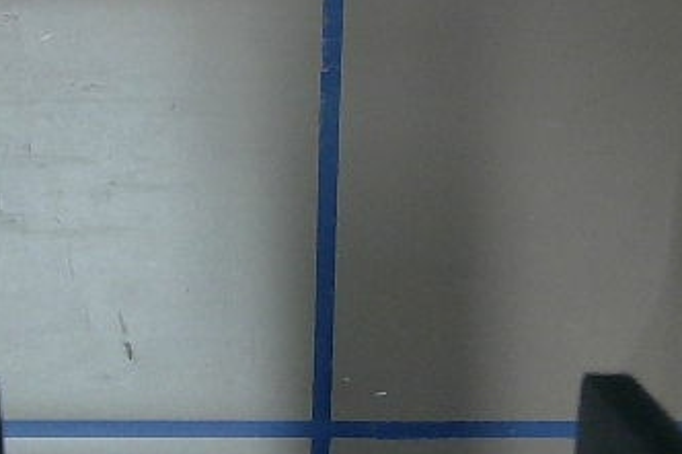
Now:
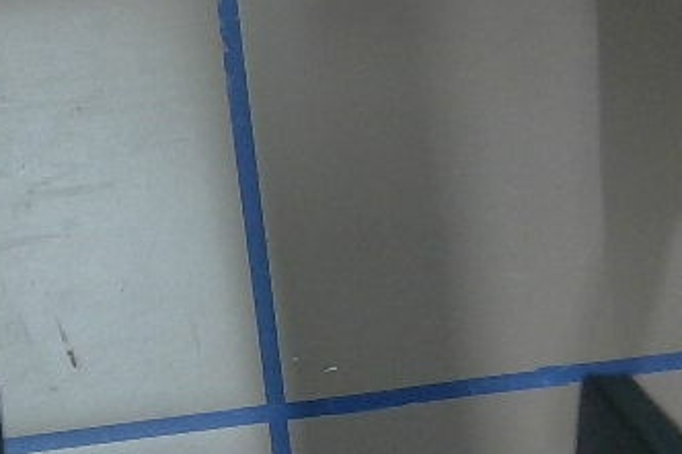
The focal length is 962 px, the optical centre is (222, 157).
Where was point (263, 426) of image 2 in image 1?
[306, 440]
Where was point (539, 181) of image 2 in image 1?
[609, 237]
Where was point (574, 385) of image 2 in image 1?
hidden
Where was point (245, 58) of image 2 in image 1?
[342, 80]
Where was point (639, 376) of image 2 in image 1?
hidden
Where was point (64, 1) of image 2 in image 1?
[174, 0]
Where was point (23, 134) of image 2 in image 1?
[114, 125]
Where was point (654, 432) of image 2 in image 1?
on the gripper
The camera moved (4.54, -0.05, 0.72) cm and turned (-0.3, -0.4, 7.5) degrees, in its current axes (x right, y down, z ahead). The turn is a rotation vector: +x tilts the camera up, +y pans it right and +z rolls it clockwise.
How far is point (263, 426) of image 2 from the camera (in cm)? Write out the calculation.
In image 1: (306, 440)
Lens distortion: small
Without the rotation = (306, 440) rotated by (0.3, 0.4, -7.5) degrees = (348, 421)
Parallax in x = 348 − 263 = 85 px
Pixels from centre = 348 − 222 = 126 px
Depth = (focal length × move right − pixels from centre × move ahead) / parallax = (962 × 4.54 − 126 × 0.72) / 85 = (4367.48 − 90.72) / 85 = 4276.76 / 85 = 50.3 cm
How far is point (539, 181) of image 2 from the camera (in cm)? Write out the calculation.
In image 1: (609, 237)
Lens distortion: small
Without the rotation = (609, 237) rotated by (0.3, 0.4, -7.5) degrees = (624, 180)
Parallax in x = 624 − 539 = 85 px
Pixels from centre = 624 − 222 = 402 px
Depth = (focal length × move right − pixels from centre × move ahead) / parallax = (962 × 4.54 − 402 × 0.72) / 85 = (4367.48 − 289.44) / 85 = 4078.04 / 85 = 48.0 cm
